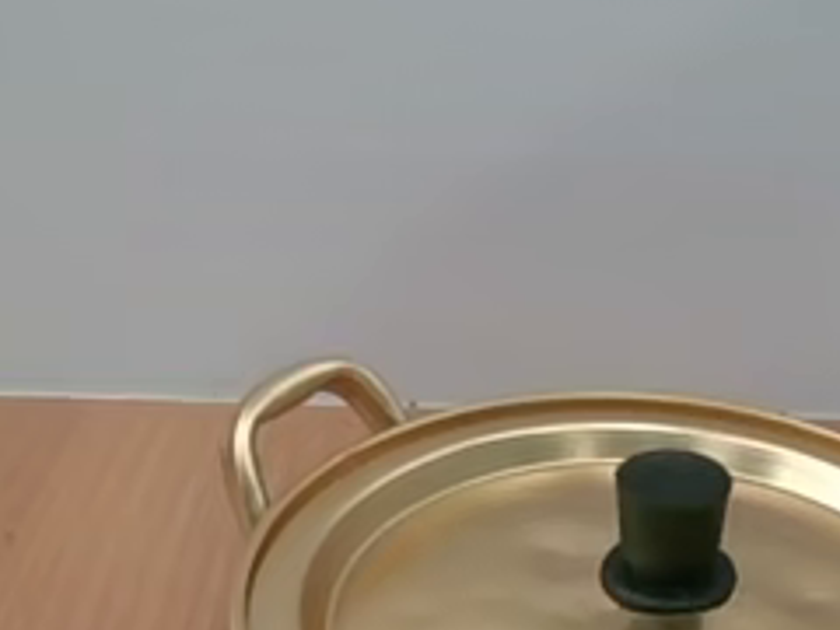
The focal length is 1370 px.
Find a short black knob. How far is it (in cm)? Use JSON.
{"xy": [670, 530], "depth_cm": 26.2}
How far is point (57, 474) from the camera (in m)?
0.450
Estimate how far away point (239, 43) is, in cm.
43.7
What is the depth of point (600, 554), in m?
0.288
